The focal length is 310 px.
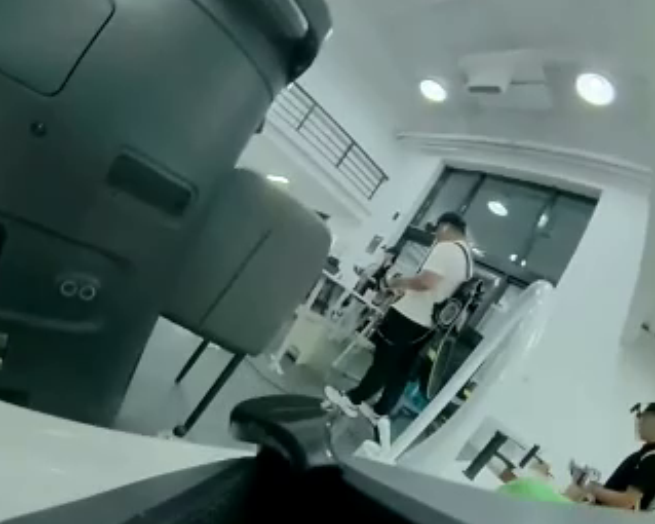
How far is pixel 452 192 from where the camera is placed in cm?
599.9

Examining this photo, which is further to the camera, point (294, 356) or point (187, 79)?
point (294, 356)

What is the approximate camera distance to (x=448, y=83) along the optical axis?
16.210ft

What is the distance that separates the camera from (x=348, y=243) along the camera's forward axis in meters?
6.70

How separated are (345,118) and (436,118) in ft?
5.76

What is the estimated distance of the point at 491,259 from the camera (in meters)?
4.98

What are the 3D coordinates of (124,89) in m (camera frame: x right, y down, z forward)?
(-0.208, -0.193, 0.274)

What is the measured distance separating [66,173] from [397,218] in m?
6.30

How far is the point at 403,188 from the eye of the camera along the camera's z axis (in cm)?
645.0

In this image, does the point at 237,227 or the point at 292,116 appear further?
the point at 292,116

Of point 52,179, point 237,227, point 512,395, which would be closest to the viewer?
point 52,179

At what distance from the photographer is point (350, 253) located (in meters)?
6.63

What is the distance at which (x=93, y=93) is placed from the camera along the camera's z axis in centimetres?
25.2

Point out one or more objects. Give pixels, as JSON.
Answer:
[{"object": "black pump-top soap dispenser", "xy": [294, 506]}]

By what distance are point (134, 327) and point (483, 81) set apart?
17.491 feet

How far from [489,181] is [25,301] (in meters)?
6.45

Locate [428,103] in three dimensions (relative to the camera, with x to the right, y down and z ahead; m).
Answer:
(1.924, -3.004, 5.646)

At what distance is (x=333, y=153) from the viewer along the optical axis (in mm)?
5962
